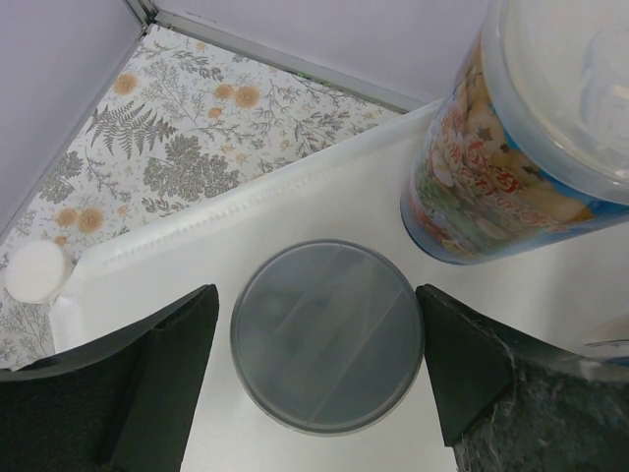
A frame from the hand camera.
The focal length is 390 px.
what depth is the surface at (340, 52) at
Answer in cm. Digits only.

55.3

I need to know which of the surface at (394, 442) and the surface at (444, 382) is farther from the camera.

surface at (394, 442)

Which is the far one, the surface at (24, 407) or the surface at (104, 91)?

surface at (104, 91)

